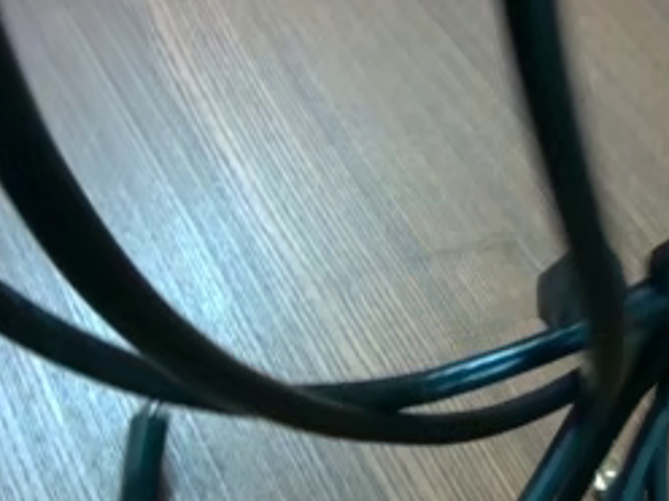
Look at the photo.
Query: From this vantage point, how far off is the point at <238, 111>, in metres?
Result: 0.375 metres
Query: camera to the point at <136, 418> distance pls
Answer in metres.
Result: 0.281 metres
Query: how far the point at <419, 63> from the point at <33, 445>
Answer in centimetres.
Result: 24.2 centimetres
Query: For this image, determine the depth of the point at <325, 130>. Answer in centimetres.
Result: 37.7 centimetres
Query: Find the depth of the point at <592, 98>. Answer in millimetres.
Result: 425 millimetres
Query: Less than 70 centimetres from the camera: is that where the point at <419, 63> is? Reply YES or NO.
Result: YES
